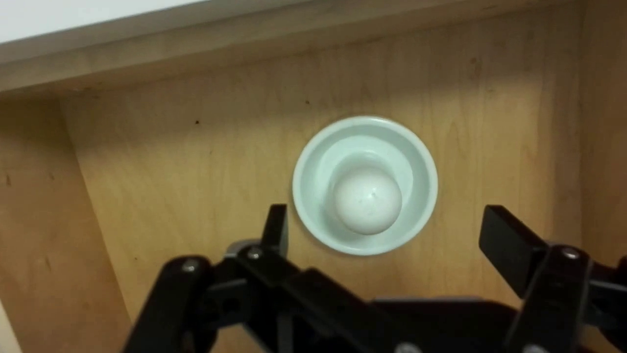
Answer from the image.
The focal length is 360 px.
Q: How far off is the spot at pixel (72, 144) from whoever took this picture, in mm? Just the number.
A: 272
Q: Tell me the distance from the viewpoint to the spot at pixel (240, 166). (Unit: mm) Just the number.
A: 272
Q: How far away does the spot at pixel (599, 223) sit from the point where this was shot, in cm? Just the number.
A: 24.5
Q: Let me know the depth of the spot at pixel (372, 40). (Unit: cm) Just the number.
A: 24.5
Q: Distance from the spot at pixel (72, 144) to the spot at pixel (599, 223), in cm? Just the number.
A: 38.3
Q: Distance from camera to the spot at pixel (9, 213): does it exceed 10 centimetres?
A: Yes.
